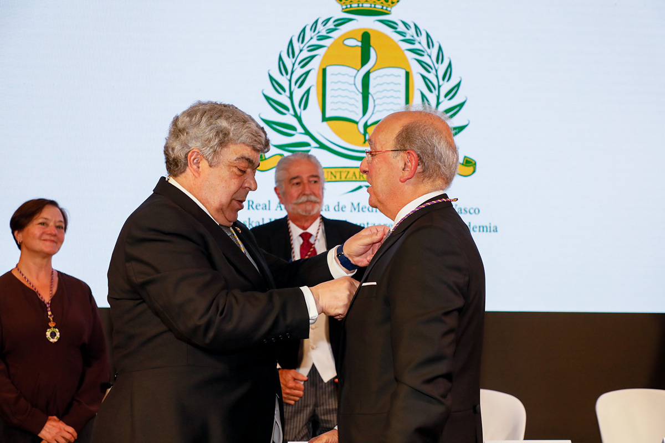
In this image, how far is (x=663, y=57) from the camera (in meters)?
4.21

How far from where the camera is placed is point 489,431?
302cm

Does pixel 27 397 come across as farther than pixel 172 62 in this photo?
No

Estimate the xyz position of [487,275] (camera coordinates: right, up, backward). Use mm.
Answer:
(1130, -393, -4086)

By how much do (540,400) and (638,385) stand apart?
774 millimetres

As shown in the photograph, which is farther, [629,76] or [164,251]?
[629,76]

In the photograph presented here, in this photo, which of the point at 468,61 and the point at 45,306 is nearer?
the point at 45,306

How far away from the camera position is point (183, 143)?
1.83 metres

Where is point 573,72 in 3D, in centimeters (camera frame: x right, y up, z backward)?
(179, 111, -418)

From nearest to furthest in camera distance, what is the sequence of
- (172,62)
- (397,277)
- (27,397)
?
(397,277), (27,397), (172,62)

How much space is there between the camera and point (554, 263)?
13.5ft

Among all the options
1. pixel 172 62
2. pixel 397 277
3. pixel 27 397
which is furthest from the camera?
pixel 172 62

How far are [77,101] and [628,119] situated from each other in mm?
4034

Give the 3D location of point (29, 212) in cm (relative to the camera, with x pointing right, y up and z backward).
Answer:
(-185, 6, -343)

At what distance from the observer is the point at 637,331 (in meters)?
4.28

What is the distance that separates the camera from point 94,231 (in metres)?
3.99

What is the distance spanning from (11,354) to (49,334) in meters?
0.21

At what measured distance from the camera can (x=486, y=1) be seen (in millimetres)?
4148

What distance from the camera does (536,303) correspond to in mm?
4105

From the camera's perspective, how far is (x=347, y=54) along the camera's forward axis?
162 inches

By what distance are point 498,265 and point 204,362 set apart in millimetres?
2853

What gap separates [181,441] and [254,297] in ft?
1.53

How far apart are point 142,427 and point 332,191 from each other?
8.65 feet
